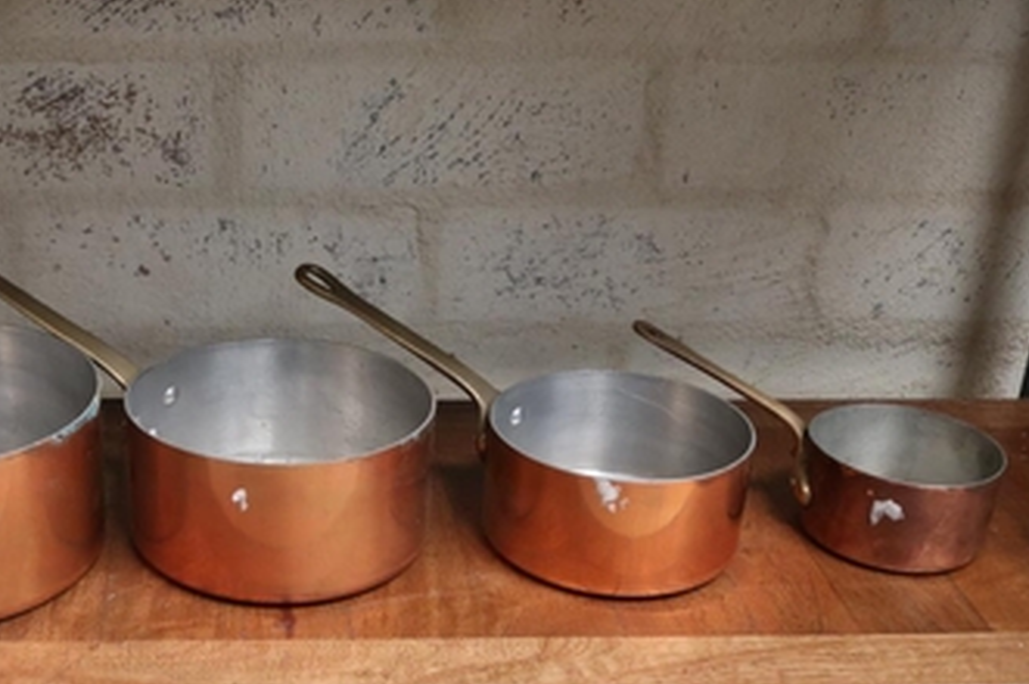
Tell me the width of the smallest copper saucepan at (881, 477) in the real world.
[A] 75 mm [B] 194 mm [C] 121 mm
[A]
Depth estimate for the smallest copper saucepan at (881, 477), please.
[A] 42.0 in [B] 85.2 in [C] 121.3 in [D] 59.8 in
[A]
